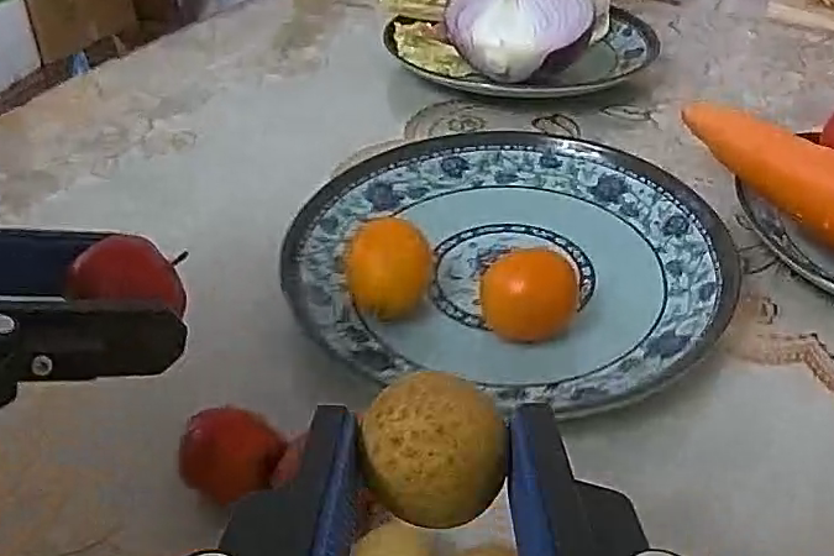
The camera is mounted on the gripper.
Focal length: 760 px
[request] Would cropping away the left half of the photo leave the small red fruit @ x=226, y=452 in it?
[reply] no
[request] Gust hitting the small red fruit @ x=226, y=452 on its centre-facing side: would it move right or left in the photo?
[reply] left
